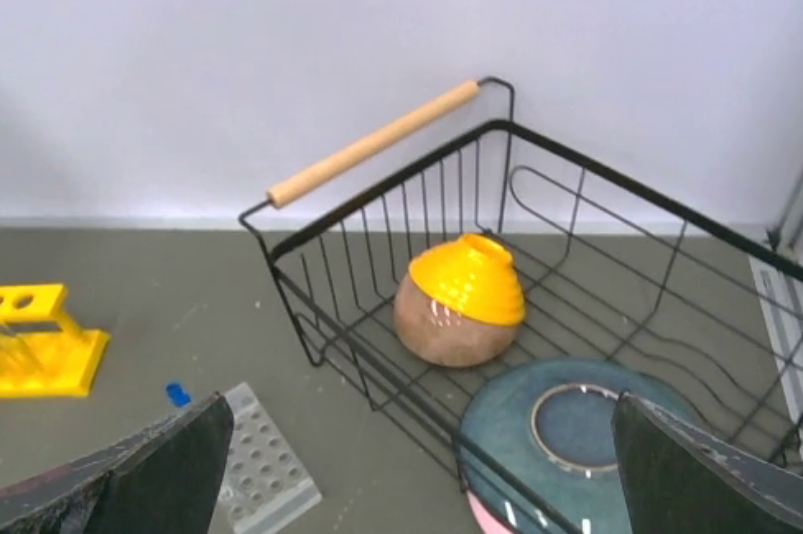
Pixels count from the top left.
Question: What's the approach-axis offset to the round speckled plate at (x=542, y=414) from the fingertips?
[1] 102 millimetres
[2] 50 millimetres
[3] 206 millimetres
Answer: 3

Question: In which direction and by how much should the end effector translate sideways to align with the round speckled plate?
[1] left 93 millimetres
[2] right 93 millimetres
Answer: 2

